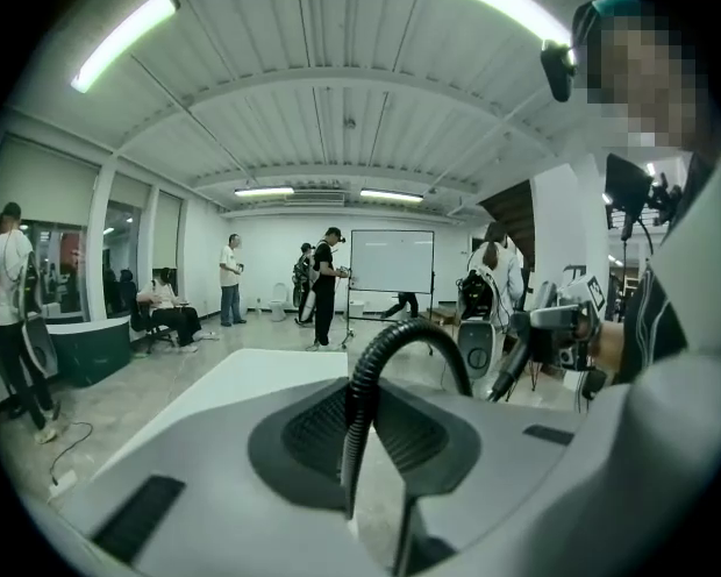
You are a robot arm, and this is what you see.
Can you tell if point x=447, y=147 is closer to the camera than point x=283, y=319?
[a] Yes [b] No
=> [a]
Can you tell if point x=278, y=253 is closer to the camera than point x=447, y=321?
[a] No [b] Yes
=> [a]
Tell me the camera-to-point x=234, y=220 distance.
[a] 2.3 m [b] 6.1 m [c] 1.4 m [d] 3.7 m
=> [d]
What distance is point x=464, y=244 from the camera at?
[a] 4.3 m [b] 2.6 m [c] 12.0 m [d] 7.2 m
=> [a]
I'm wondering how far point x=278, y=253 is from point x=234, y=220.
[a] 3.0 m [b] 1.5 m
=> [b]
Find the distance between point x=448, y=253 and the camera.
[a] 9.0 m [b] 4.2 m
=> [b]
